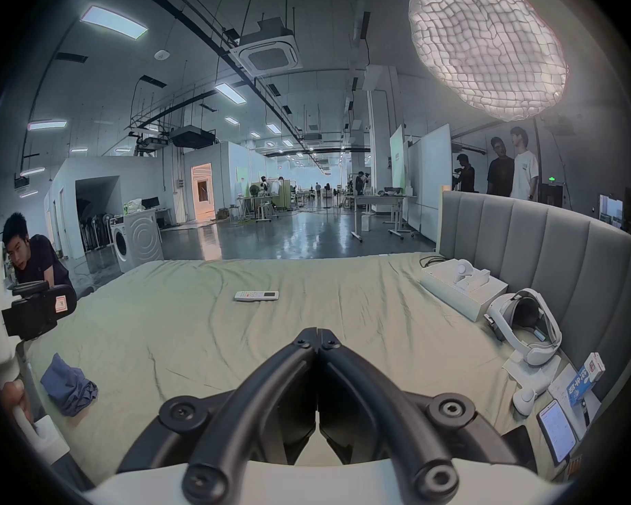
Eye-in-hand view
Ranking point x=245, y=362 and point x=244, y=260 by depth, the farther comes out as point x=244, y=260.
Along the camera's viewing axis, point x=330, y=166 is 6636 mm out.
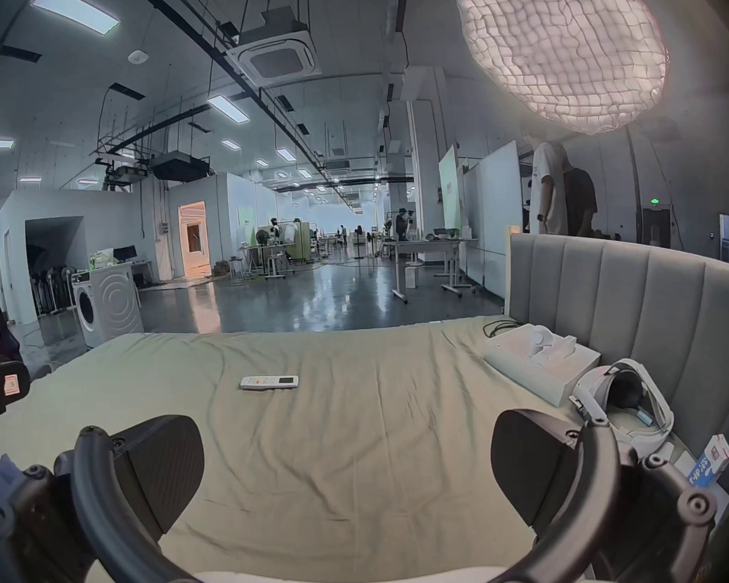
Ranking point x=384, y=185 and point x=292, y=84 by depth, the farther comes out as point x=384, y=185.
Along the camera's viewing axis, point x=457, y=200 is 3687 mm out.
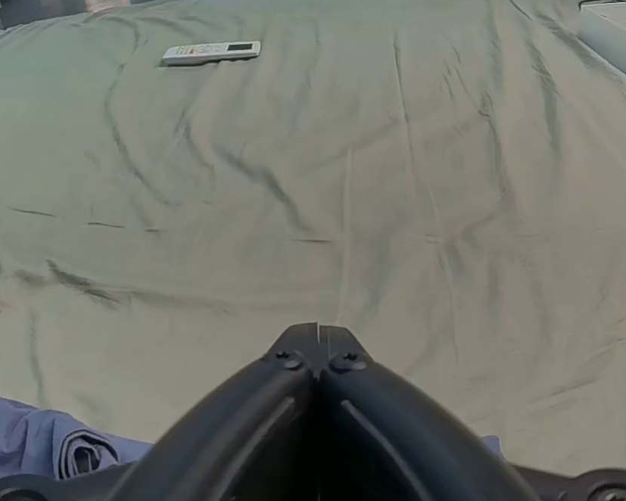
Ranking point x=342, y=161 and point x=562, y=353 by depth, the farther comes out as point x=342, y=161.
Along the camera's viewing axis, point x=534, y=347 is 263 mm out.
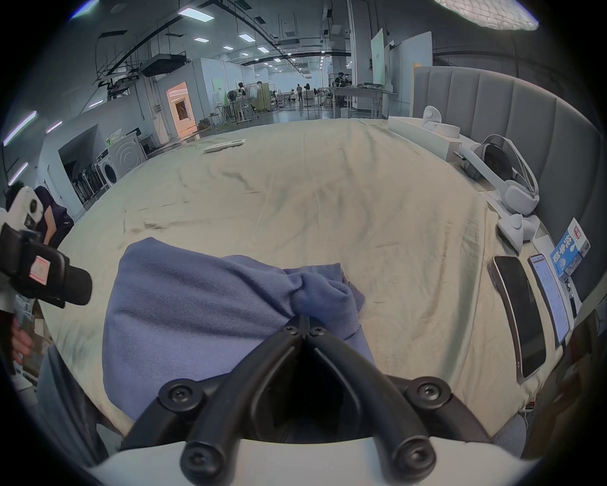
Ranking point x=270, y=281 and point x=359, y=254 by depth, the farther comes out as point x=359, y=254.
Along the camera's viewing axis, point x=428, y=113 is 378 mm out.
